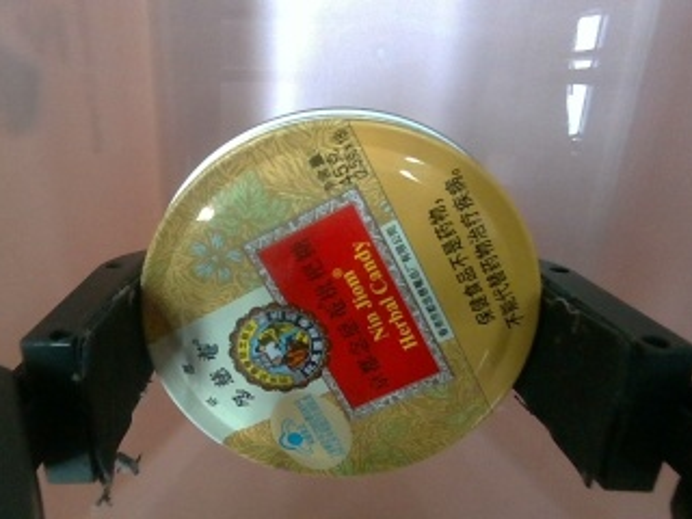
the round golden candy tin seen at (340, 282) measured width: 6.8 centimeters
